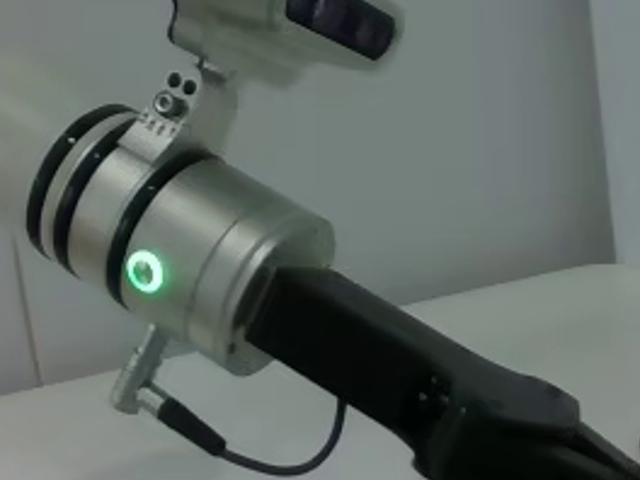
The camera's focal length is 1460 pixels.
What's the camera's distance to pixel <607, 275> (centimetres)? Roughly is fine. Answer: Depth: 88 centimetres.
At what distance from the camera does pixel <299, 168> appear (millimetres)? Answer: Roughly 837 millimetres.
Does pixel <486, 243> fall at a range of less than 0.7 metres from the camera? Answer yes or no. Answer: no
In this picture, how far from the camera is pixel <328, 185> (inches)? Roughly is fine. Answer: 33 inches or so.
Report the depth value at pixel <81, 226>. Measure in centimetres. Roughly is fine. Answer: Its depth is about 45 centimetres.
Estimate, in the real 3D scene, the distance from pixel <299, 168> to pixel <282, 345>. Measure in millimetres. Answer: ~410 millimetres
